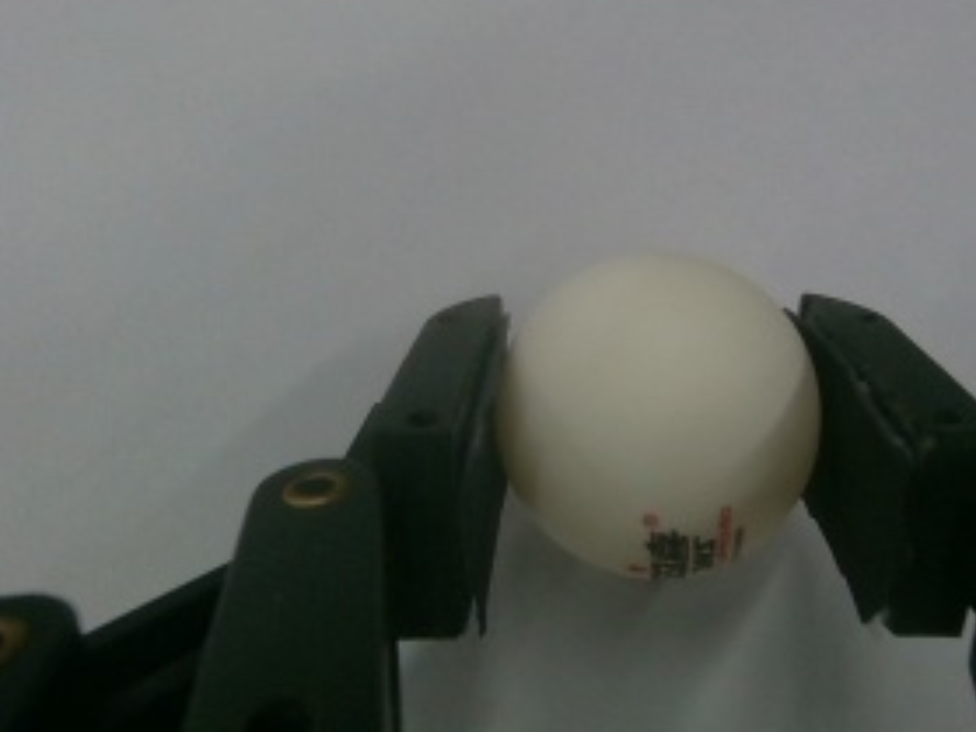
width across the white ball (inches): 1.3
